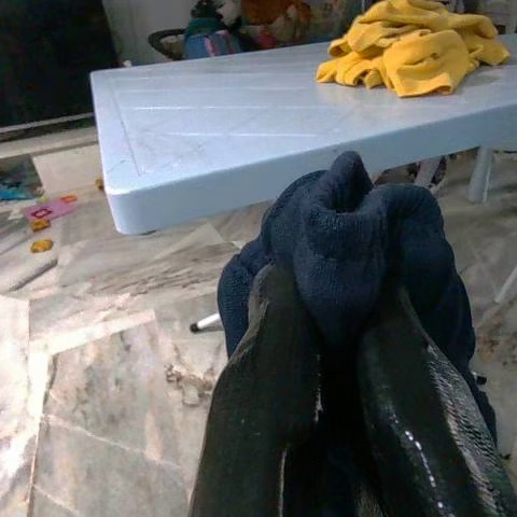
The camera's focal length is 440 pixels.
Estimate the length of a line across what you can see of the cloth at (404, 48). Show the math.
Actual span ~ 26.0 cm
Endpoints: (330, 48), (504, 48)
Apparent span = 504 - 330 = 174 px
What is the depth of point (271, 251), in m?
0.100
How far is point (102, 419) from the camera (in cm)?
102.2
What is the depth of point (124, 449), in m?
0.955
